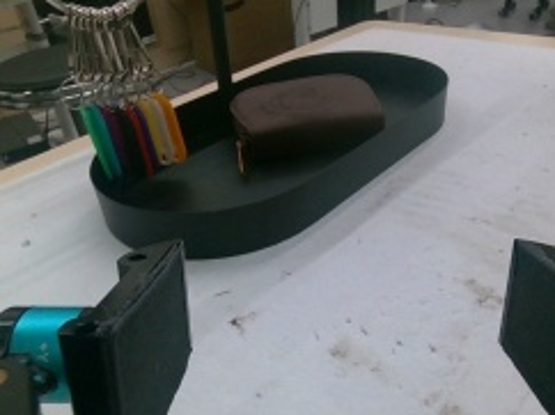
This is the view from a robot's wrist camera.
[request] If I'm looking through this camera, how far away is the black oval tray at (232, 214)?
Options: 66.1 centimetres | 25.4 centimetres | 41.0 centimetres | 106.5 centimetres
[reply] 25.4 centimetres
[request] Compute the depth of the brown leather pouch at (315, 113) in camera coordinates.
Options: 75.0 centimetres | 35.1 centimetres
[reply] 35.1 centimetres
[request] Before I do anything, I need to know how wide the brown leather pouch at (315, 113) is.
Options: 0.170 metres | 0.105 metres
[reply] 0.105 metres
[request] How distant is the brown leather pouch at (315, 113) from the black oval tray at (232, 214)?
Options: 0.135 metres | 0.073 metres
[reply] 0.135 metres
